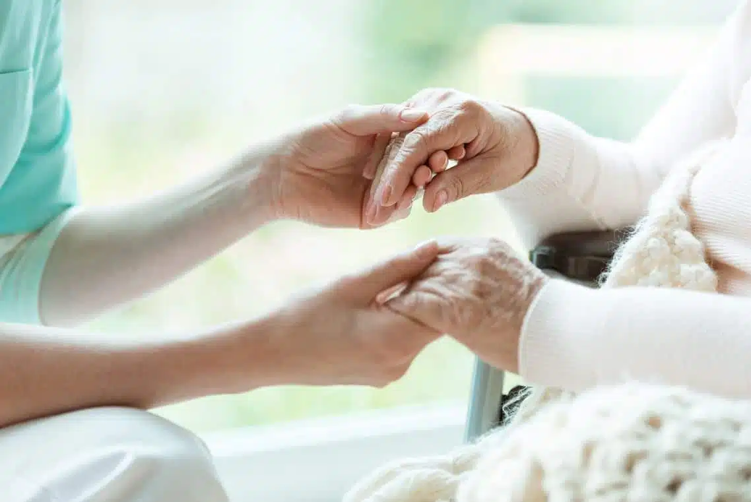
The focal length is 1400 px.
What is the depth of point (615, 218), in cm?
128.8
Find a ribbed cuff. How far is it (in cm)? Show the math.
Position in the image: (561, 336)
Edge pixels: (550, 386), (571, 283)
Span in the image = √((571 - 550)² + (386 - 283)²) = 105 px
Real span ≈ 8.0 cm
Depth = focal length · real span / span in the image = 1400 · 8.0 / 105 = 106.7 cm
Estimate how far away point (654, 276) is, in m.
1.121
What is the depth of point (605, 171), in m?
1.285
